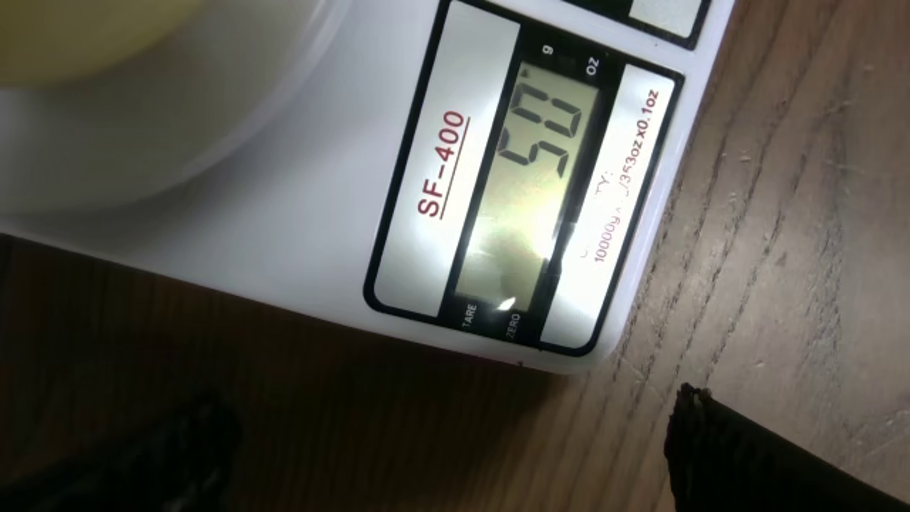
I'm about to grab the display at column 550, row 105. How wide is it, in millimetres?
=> 18 millimetres
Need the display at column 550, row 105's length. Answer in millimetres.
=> 51 millimetres
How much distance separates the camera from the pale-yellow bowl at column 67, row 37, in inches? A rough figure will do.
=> 3 inches
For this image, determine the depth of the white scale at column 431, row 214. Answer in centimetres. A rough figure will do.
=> 10 centimetres
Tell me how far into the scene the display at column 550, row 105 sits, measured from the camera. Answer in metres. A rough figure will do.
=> 0.10 metres
